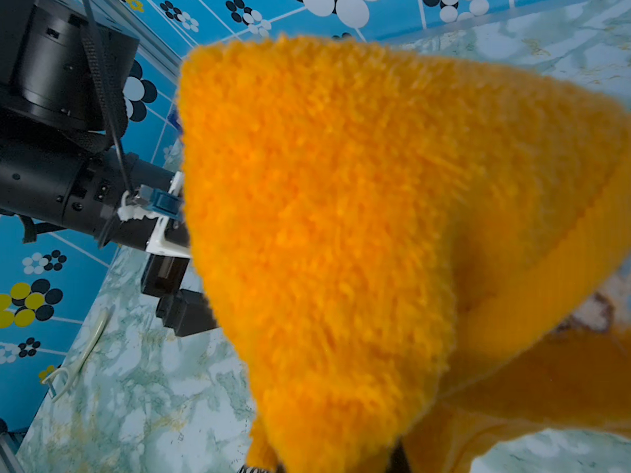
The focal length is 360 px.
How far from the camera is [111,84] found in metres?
0.21

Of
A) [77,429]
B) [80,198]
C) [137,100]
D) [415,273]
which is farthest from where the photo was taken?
[137,100]

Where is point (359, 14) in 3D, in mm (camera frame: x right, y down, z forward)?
(70, -331, 536)

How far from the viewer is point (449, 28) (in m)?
0.46

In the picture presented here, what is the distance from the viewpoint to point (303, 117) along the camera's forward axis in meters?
0.05

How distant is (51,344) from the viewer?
0.69 metres

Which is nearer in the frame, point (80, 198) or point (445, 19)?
point (80, 198)

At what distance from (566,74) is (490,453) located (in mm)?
335

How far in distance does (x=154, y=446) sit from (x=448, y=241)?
1.717ft

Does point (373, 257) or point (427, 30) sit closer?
point (373, 257)

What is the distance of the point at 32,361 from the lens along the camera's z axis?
670 millimetres

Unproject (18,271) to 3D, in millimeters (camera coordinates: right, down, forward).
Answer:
(-509, 52, 634)

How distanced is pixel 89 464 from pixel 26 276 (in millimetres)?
323

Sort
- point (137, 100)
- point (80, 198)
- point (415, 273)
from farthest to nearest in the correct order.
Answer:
point (137, 100)
point (80, 198)
point (415, 273)

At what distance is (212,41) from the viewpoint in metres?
0.70

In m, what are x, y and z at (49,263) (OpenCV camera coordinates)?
(-0.481, 0.041, 0.667)

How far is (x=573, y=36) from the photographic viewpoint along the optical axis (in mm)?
352

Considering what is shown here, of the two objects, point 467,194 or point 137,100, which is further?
point 137,100

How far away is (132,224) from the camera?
24.3 centimetres

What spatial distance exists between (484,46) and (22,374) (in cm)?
87.4

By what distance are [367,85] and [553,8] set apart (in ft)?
1.59

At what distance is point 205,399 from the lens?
44.9 cm

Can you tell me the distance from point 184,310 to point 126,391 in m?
0.36
